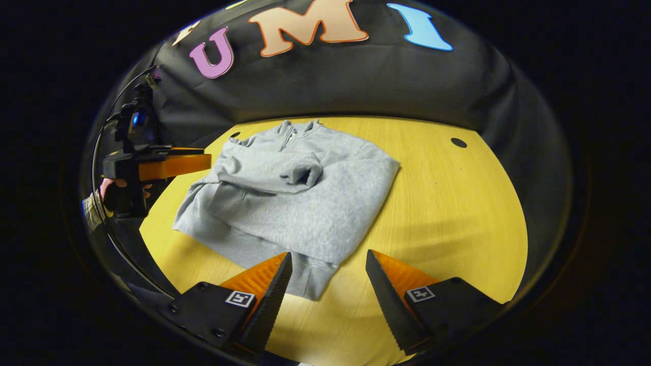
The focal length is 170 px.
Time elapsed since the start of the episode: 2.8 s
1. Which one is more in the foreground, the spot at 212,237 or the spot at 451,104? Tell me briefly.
The spot at 212,237, by the look of it.
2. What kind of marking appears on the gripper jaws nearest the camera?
Small black-and-white square markers
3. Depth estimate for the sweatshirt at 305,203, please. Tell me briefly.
Approximately 25 centimeters.
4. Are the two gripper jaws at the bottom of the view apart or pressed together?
Apart
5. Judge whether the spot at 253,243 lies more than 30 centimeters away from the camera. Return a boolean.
false
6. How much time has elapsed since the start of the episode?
The elapsed time since the start of the episode is 2.8 seconds.
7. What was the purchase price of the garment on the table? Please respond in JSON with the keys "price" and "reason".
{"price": null, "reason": "The purchase price cannot be determined from the photo."}
